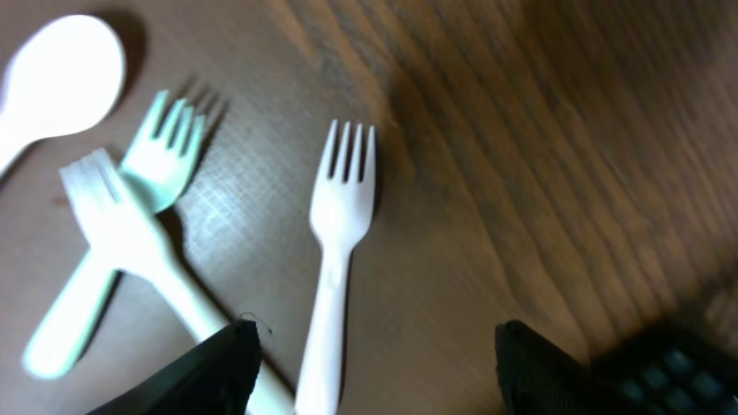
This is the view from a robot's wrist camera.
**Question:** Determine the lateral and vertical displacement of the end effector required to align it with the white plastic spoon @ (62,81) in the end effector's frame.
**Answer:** left by 117 mm, up by 54 mm

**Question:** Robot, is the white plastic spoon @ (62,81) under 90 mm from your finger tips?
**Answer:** no

